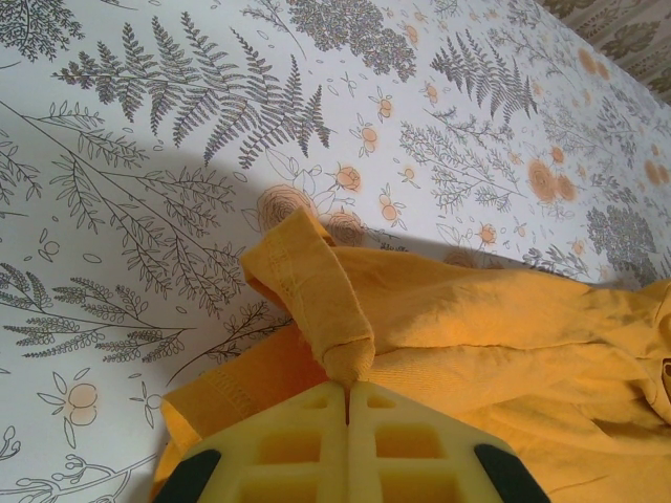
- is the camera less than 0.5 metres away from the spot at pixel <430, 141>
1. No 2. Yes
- 2
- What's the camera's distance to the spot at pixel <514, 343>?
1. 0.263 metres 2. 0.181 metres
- 1
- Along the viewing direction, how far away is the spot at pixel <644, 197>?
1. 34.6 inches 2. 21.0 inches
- 2
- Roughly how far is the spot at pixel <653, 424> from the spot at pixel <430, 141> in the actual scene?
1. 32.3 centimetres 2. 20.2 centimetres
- 1
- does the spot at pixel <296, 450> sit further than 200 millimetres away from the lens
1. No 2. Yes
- 1
